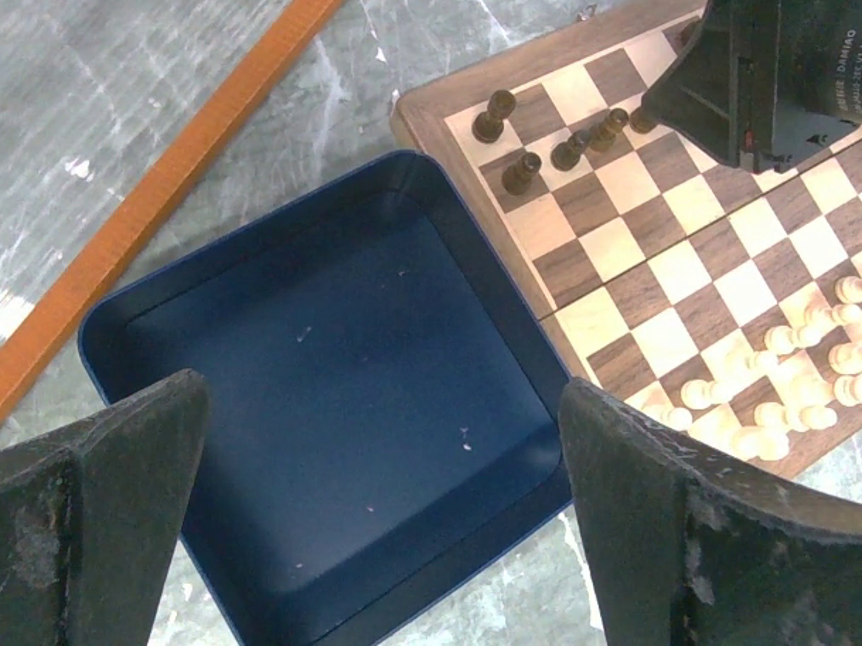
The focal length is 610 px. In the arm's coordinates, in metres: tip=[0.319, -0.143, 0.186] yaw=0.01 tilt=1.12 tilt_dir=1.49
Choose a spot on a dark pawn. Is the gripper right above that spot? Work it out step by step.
Dark pawn: pixel (489, 122)
Going straight down, the gripper lands at: (335, 417)
Gap right in the image ≈ 0.075 m
Gap up in the image ≈ 0.155 m
Image right, in the arm's axes = (cos(yaw), sin(yaw)) = (cos(0.01), sin(0.01)) = (1.000, 0.010)
Image up, in the arm's axes = (-sin(yaw), cos(yaw)) = (-0.010, 1.000)
Move = gap right × image right + gap up × image up = 0.075 × (1.000, 0.010) + 0.155 × (-0.010, 1.000) = (0.073, 0.156) m
Target = tip + move = (0.319, -0.143) + (0.073, 0.156) = (0.392, 0.013) m
Distance to move = √(0.073² + 0.156²) = 0.172 m
Lined up (within 0.02 m)? 0.172 ≥ 0.02, so no
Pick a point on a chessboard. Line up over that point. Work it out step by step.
Chessboard: pixel (759, 299)
Going straight down, the gripper lands at: (335, 417)
Gap right in the image ≈ 0.240 m
Gap up in the image ≈ 0.070 m
Image right, in the arm's axes = (cos(yaw), sin(yaw)) = (cos(0.01), sin(0.01)) = (1.000, 0.010)
Image up, in the arm's axes = (-sin(yaw), cos(yaw)) = (-0.010, 1.000)
Move = gap right × image right + gap up × image up = 0.240 × (1.000, 0.010) + 0.070 × (-0.010, 1.000) = (0.239, 0.072) m
Target = tip + move = (0.319, -0.143) + (0.239, 0.072) = (0.558, -0.071) m
Distance to move = √(0.239² + 0.072²) = 0.250 m
Already lined up (within 0.02 m)? 0.250 ≥ 0.02, so no
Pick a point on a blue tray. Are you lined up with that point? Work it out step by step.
Blue tray: pixel (347, 316)
Going straight down, the gripper lands at: (335, 417)
Gap right in the image ≈ 0.005 m
Gap up in the image ≈ 0.054 m
Image right, in the arm's axes = (cos(yaw), sin(yaw)) = (cos(0.01), sin(0.01)) = (1.000, 0.010)
Image up, in the arm's axes = (-sin(yaw), cos(yaw)) = (-0.010, 1.000)
Move = gap right × image right + gap up × image up = 0.005 × (1.000, 0.010) + 0.054 × (-0.010, 1.000) = (0.004, 0.054) m
Target = tip + move = (0.319, -0.143) + (0.004, 0.054) = (0.323, -0.089) m
Distance to move = √(0.004² + 0.054²) = 0.054 m
Lined up (within 0.02 m)? 0.054 ≥ 0.02, so no
